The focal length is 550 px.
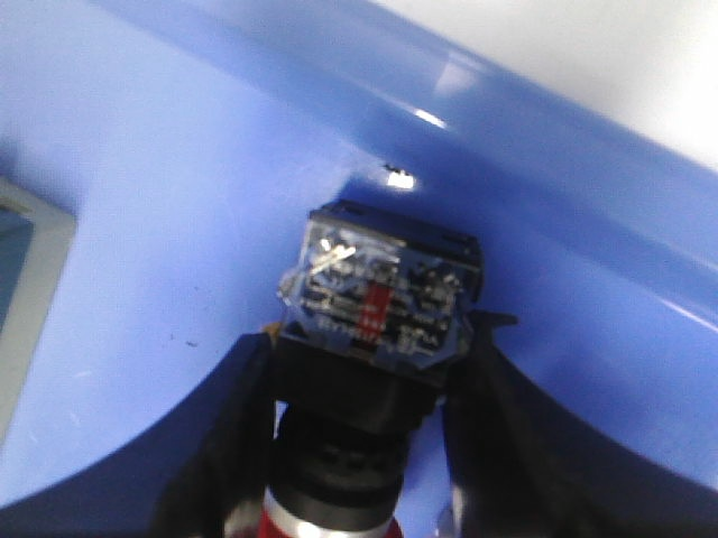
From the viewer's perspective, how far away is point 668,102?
115 mm

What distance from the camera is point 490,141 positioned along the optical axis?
0.10 metres

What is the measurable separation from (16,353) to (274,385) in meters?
0.08

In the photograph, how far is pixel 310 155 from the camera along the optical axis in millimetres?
127

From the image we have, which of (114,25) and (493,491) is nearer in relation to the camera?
(493,491)

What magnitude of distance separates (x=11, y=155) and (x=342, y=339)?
100mm

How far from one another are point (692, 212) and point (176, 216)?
110mm

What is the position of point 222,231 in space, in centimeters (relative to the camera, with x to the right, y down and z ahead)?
(-3.3, -0.3, 13.4)

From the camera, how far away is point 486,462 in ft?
0.30

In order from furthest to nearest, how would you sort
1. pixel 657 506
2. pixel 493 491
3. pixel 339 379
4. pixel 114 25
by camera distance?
1. pixel 114 25
2. pixel 339 379
3. pixel 493 491
4. pixel 657 506

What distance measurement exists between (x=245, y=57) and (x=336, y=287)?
0.05 metres

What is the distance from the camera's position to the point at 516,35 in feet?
0.38

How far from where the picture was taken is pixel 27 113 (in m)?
0.14

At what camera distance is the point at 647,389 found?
125 mm

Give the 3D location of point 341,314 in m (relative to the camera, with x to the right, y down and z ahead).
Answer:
(-0.004, 0.013, 0.105)

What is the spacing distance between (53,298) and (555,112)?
5.15 inches

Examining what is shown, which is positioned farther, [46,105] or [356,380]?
[46,105]

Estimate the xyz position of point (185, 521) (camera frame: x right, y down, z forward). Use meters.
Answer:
(-0.021, 0.033, 0.065)

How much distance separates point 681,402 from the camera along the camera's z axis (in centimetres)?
12.5

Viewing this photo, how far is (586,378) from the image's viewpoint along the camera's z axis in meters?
0.13

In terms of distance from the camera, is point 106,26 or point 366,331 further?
point 106,26

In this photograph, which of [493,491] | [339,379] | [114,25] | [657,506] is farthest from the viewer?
[114,25]

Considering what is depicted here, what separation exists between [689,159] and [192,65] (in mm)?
104
